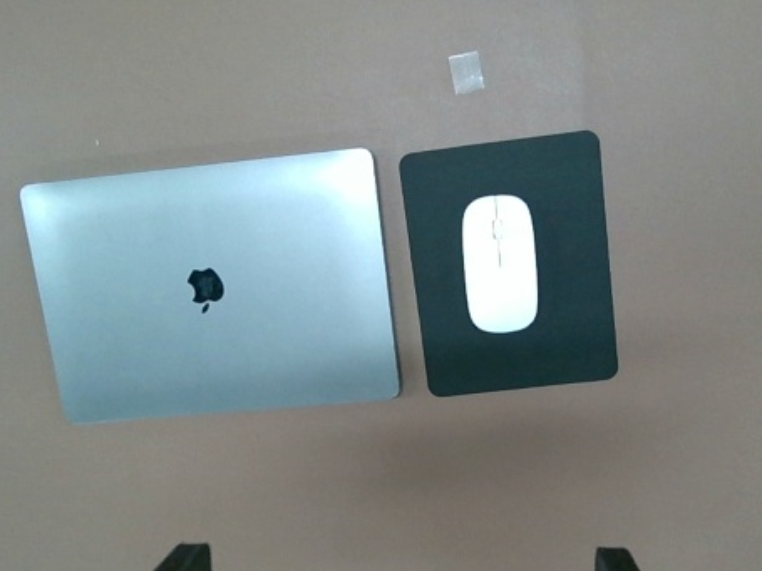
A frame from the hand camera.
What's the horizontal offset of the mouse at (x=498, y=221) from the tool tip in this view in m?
0.053 metres to the right
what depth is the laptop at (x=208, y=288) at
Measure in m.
0.552 metres
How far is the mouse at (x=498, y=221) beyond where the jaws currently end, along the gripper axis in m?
0.385 metres
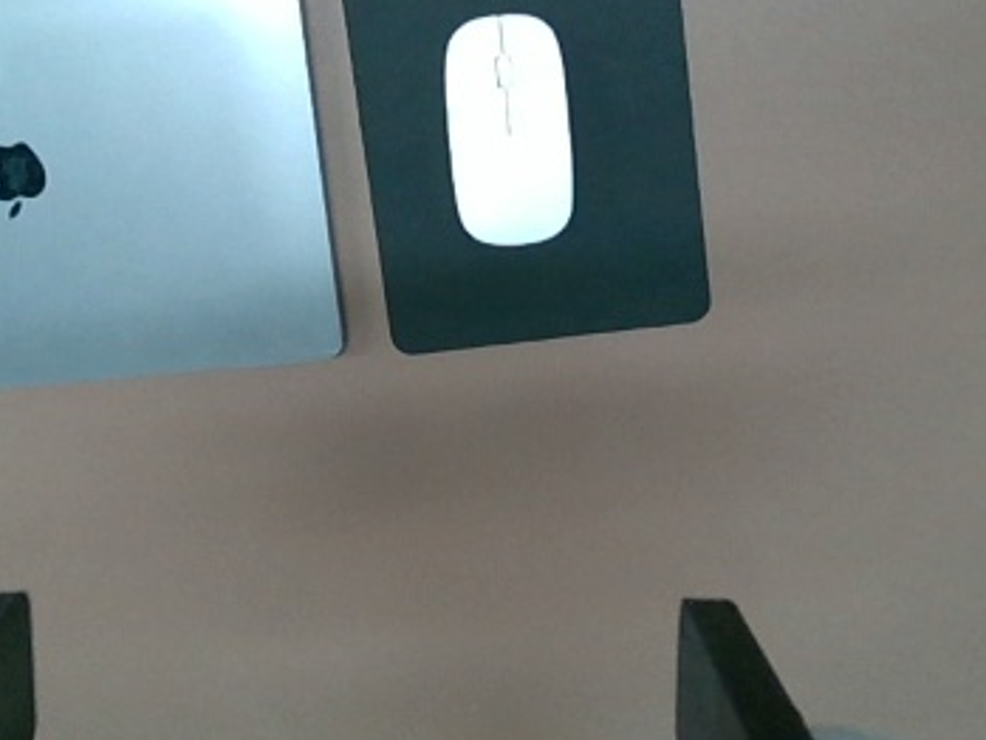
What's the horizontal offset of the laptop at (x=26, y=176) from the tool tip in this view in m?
0.193 metres to the left
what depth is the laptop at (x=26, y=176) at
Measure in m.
0.554 metres
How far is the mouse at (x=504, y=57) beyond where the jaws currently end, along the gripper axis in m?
0.387 metres
